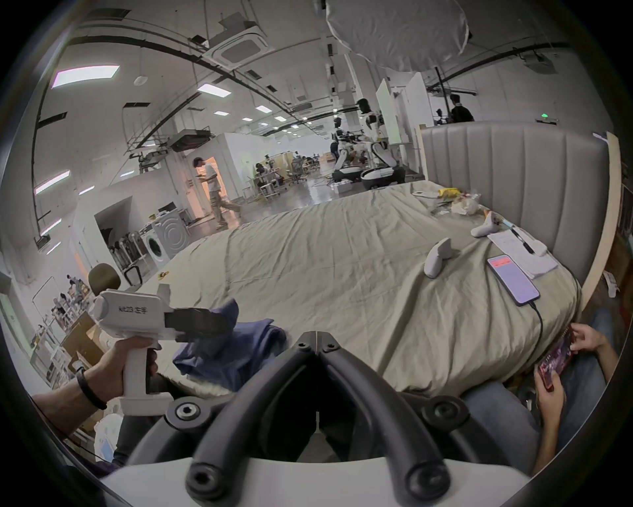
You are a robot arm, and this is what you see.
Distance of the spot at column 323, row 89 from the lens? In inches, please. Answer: 201
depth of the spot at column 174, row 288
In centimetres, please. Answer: 70
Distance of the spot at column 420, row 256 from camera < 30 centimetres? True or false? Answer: false
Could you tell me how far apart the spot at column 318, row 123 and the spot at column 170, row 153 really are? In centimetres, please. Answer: 582
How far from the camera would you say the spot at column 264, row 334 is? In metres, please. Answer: 0.33
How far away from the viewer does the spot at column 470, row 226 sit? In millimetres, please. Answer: 486
